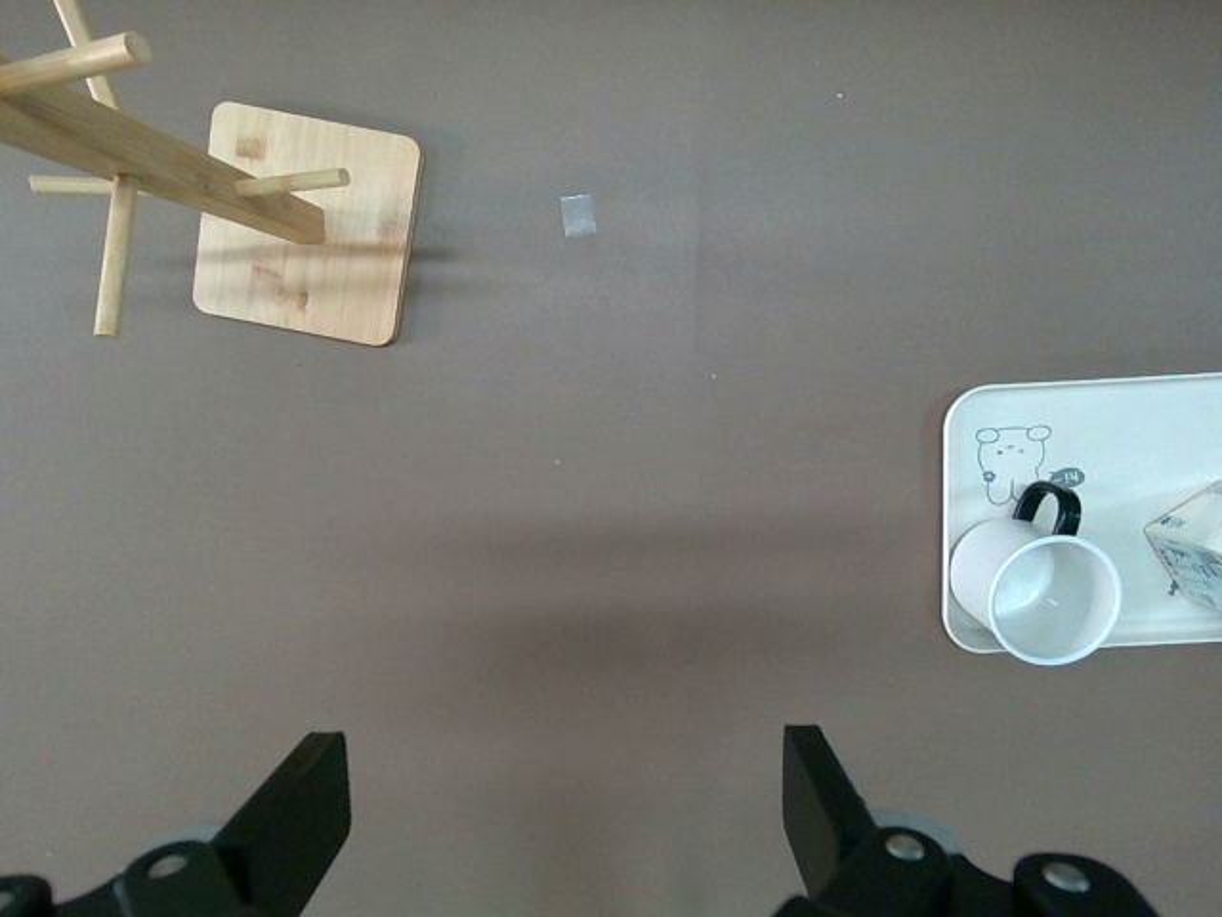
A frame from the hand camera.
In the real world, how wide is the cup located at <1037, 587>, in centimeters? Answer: Around 9.1 cm across.
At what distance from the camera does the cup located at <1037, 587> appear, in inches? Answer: About 23.5 in.
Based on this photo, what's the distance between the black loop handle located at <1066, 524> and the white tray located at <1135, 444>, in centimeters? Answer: Best guess: 12.8 cm.
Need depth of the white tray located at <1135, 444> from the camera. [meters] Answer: It's 0.588 m away.
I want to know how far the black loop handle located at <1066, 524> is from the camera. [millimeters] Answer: Close to 524 mm.
